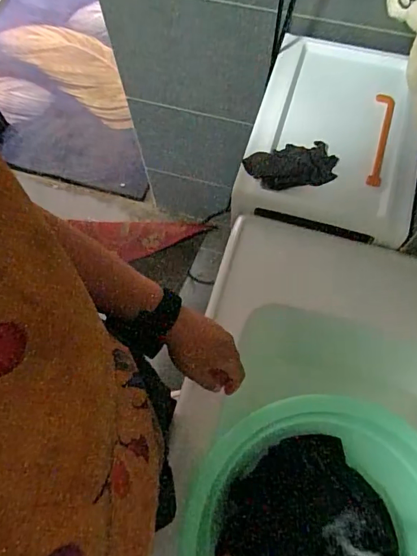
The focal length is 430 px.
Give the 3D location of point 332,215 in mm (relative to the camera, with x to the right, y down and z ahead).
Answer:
(182, -92, 630)

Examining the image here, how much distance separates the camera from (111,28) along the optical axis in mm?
909

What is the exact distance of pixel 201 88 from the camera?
94.0 cm

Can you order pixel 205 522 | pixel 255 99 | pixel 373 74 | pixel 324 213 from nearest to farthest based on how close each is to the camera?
1. pixel 205 522
2. pixel 324 213
3. pixel 373 74
4. pixel 255 99

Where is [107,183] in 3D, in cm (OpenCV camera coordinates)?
(-37.3, -35.0, 158.8)

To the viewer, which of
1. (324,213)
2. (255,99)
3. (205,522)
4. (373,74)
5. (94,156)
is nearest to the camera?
(205,522)

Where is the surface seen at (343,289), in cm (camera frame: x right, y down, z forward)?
(21.3, 1.8, 68.2)

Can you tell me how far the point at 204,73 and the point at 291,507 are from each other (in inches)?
31.45

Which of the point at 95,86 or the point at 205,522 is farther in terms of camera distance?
the point at 95,86

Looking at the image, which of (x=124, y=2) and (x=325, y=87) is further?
(x=124, y=2)

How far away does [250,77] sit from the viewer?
0.888m

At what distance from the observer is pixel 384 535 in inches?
21.35

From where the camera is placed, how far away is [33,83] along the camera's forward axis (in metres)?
1.716

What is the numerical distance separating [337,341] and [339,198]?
233mm

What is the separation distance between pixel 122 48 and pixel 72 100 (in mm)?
887

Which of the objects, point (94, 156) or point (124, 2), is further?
point (94, 156)

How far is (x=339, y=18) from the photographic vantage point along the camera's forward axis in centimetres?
71.0

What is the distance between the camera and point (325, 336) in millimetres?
713

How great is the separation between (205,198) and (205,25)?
0.688 m

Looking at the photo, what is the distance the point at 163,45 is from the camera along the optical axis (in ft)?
2.841

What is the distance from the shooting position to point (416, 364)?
65.3cm

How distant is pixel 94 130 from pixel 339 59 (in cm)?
118.7

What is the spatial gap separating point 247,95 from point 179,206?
585 millimetres
